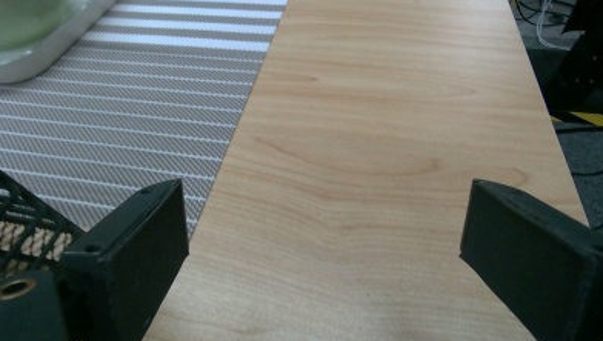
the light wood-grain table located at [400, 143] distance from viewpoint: 18 cm
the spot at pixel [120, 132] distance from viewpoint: 20 cm
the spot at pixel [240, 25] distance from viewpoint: 26 cm
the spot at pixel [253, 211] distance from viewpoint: 16 cm
